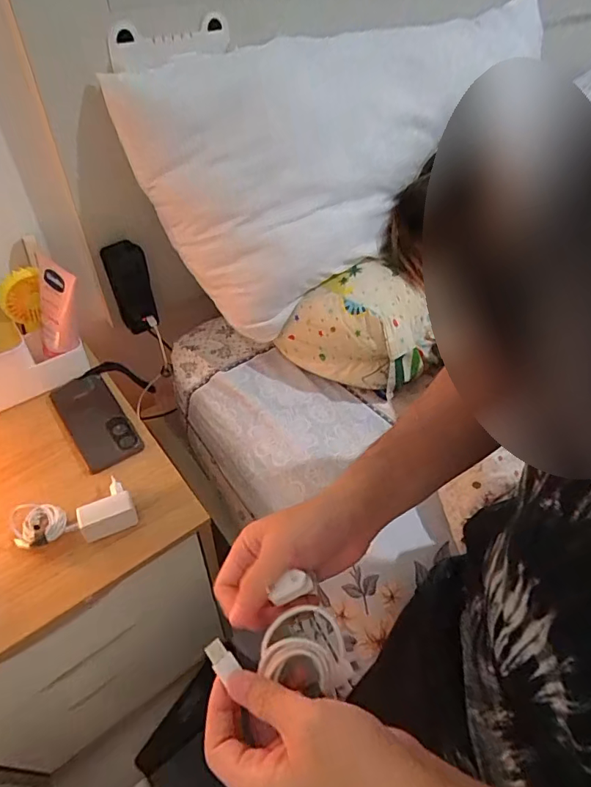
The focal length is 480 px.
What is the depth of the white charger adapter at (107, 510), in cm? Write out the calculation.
Edges: (76, 520), (132, 498)
Actual span parallel to the image plane ≈ 7.2 cm
Span in pixels = √((132 − 76)² + (520 − 498)²) = 60 px
Depth = focal length × actual span / span in pixels = 480 × 7.2 / 60 = 57.6 cm
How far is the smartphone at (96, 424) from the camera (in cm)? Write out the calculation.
Edges: (73, 379), (120, 462)
Actual span parallel to the image plane ≈ 13.5 cm
Span in pixels = √((120 − 73)² + (462 − 379)²) = 95 px
Depth = focal length × actual span / span in pixels = 480 × 13.5 / 95 = 68.2 cm
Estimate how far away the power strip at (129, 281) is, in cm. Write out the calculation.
Edges: (117, 241), (147, 331)
Actual span parallel to the image plane ≈ 14.9 cm
Span in pixels = √((147 − 117)² + (331 − 241)²) = 95 px
Depth = focal length × actual span / span in pixels = 480 × 14.9 / 95 = 75.3 cm
